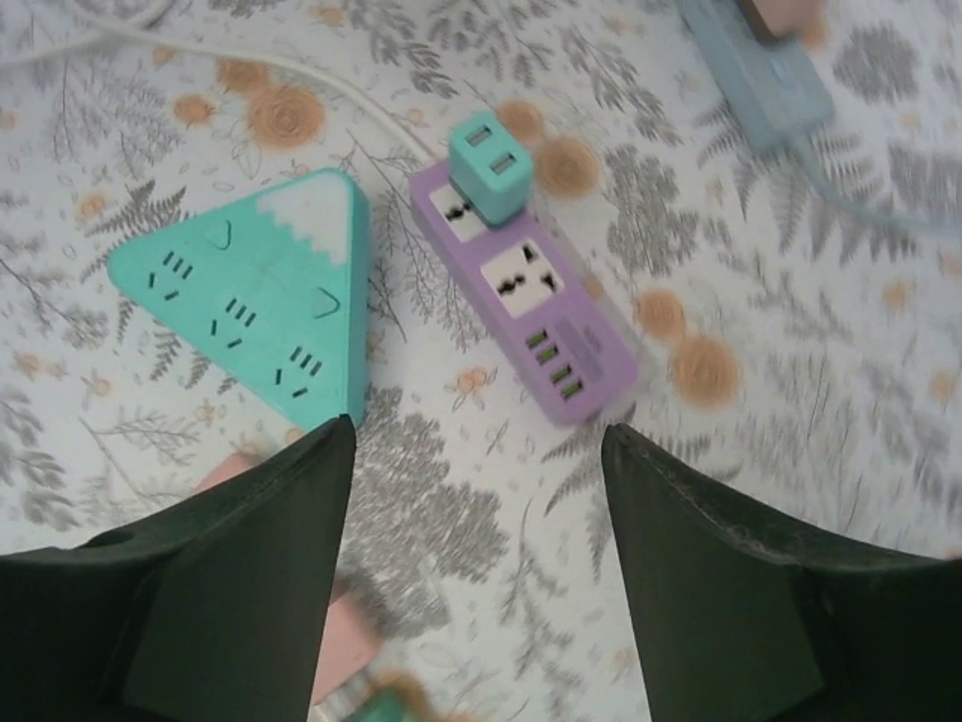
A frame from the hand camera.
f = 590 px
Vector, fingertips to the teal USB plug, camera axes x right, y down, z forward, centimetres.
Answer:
(0.4, -10.8, 12.5)
